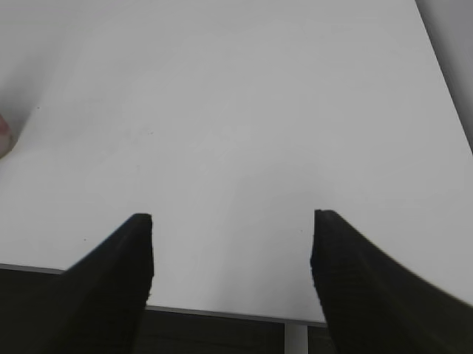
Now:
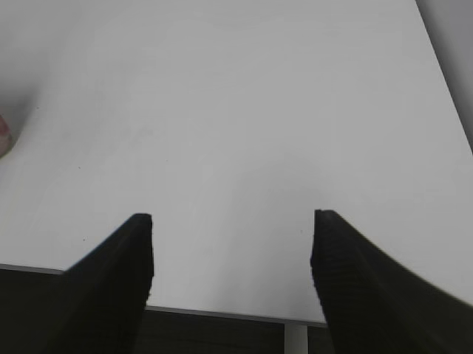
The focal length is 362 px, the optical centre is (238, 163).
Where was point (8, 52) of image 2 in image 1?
[8, 52]
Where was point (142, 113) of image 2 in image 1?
[142, 113]
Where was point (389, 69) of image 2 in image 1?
[388, 69]
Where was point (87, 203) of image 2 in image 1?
[87, 203]
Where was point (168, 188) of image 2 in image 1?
[168, 188]
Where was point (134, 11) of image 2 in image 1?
[134, 11]
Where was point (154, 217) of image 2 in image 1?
[153, 218]
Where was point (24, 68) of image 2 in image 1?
[24, 68]
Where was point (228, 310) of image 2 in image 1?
[228, 310]
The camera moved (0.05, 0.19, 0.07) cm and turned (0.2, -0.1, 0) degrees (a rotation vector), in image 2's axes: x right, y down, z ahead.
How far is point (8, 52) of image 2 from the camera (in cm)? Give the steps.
Match in image 1: (8, 52)
Lens distortion: small
With the camera's turn undone = (8, 52) rotated by (-0.2, 0.1, 0) degrees = (9, 54)
Shift in y = 54 - 52 = 2 px, too small to triangulate
Depth by eye ≈ 54.1 cm
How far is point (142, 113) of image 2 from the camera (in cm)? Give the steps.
Match in image 1: (142, 113)
Lens distortion: small
With the camera's turn undone = (142, 113) rotated by (-0.2, 0.1, 0) degrees = (143, 114)
Shift in x = 143 - 142 = 1 px, too small to triangulate
Depth by eye ≈ 47.7 cm
